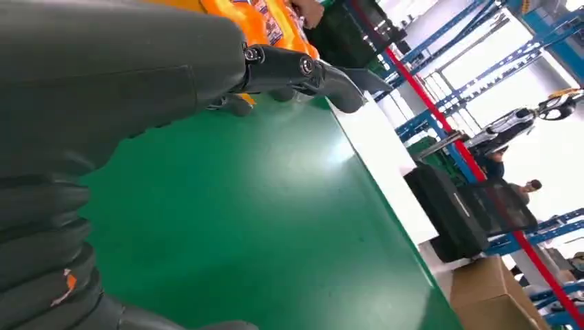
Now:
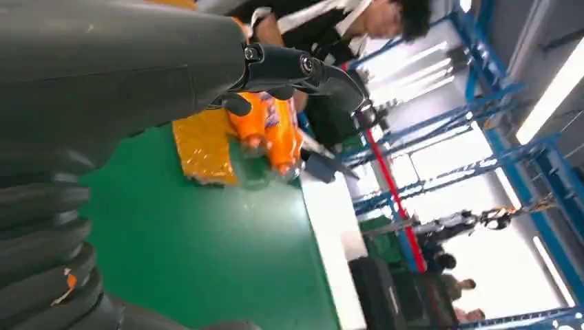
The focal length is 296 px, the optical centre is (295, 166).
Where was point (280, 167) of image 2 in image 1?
hidden
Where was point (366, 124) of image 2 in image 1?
[382, 43]
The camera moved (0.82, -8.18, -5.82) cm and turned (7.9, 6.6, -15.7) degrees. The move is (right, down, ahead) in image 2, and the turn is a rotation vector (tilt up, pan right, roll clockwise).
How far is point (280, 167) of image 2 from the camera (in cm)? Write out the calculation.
Match in image 1: hidden, so can't triangulate
Depth ≈ 67.1 cm
